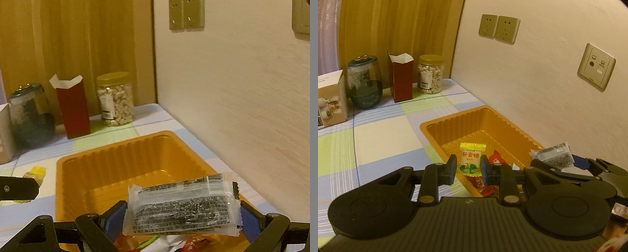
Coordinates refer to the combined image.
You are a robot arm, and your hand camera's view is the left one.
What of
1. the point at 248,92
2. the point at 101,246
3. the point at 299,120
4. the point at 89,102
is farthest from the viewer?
the point at 89,102

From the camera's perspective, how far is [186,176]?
31.5cm

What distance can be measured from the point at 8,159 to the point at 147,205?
20.92 inches

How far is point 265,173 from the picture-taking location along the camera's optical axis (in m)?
0.286

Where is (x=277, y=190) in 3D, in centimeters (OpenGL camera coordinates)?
(17.6, -9.1, -26.1)

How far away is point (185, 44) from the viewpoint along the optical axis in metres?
0.463

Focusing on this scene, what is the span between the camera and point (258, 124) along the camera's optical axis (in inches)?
11.22

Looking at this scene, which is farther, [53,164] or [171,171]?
[53,164]

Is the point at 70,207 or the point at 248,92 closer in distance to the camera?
the point at 70,207

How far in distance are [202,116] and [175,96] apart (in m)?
0.150

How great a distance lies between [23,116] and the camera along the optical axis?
48.3 cm

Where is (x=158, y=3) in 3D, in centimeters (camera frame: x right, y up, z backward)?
(0.1, 37.3, -57.0)

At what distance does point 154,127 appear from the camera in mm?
560

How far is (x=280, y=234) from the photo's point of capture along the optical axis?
62 millimetres

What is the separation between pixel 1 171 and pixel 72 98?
0.269 metres

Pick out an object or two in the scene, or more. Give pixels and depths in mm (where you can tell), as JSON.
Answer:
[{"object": "wall", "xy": [282, 112], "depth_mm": 238}, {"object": "clear packet", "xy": [182, 205]}]

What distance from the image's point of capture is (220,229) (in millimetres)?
103

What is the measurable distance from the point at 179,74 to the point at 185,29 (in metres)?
0.122
